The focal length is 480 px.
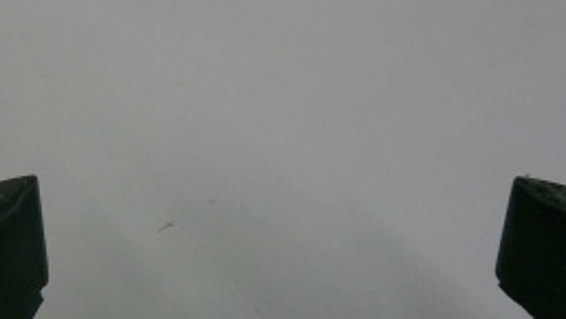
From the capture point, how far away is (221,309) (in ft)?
0.48

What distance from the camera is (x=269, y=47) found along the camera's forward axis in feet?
0.76

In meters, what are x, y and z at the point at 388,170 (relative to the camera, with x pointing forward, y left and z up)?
(0.193, -0.041, -0.004)

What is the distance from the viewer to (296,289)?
155mm

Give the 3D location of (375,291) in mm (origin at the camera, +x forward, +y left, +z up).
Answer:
(160, -30, -43)

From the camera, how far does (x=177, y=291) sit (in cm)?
14.8

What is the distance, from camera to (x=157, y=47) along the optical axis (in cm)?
21.9

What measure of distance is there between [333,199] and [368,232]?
1.7 cm

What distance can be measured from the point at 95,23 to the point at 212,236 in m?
0.13

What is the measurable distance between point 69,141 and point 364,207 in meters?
0.12

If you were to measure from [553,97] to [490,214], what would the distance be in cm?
8.5

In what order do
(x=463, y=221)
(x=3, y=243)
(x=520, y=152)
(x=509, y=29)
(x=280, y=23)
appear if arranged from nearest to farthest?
1. (x=3, y=243)
2. (x=463, y=221)
3. (x=520, y=152)
4. (x=280, y=23)
5. (x=509, y=29)

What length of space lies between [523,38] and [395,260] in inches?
6.37

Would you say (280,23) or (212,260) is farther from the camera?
(280,23)

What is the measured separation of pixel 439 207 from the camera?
0.18 m

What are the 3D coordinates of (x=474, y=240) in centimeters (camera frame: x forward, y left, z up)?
(17.8, -6.8, -2.9)

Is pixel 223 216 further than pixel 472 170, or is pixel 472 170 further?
pixel 472 170

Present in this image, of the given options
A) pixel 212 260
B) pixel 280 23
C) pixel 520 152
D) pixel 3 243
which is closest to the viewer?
pixel 3 243

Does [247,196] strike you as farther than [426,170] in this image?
No

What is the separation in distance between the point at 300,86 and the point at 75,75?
99 millimetres

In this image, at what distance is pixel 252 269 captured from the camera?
157 millimetres

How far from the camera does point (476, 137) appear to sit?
0.698 ft

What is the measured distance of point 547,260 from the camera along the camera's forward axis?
84 millimetres
